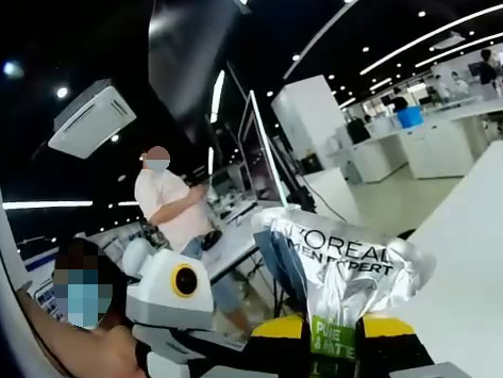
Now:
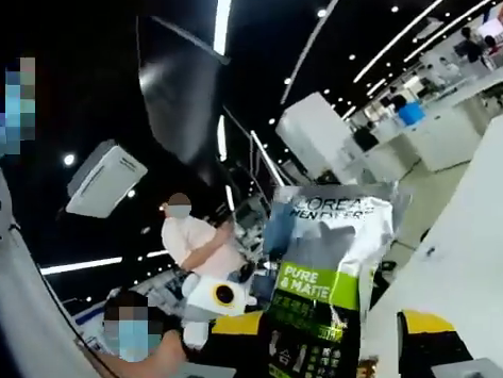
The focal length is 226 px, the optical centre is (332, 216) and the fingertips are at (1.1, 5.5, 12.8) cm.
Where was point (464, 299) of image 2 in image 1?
[441, 315]
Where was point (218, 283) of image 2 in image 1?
[180, 264]
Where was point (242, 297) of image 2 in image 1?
[207, 285]
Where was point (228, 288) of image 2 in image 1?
[191, 271]
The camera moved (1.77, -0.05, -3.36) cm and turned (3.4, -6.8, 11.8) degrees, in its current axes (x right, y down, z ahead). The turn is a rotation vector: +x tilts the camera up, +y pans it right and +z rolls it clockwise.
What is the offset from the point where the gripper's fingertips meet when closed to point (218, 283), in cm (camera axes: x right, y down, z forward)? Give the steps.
Match in image 1: (180, 264)
Lens distortion: too large to triangulate
Depth ≈ 22.2 cm
Right of the camera ≈ -12.8 cm
Down from the camera ≈ 7.6 cm
Offset = (right, down, depth) − fingertips = (-12.8, 7.6, 22.2) − (1.1, 5.5, 12.8) = (-13.9, 2.1, 9.4) cm
Is that point where the fingertips would close? no
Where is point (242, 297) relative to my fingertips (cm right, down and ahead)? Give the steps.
Match in image 1: (207, 285)
Lens distortion: too large to triangulate
Depth ≈ 23.0 cm
Right of the camera ≈ -10.2 cm
Down from the camera ≈ 9.3 cm
Offset = (right, down, depth) − fingertips = (-10.2, 9.3, 23.0) − (1.1, 5.5, 12.8) = (-11.3, 3.8, 10.2) cm
Is that point where the fingertips would close? no
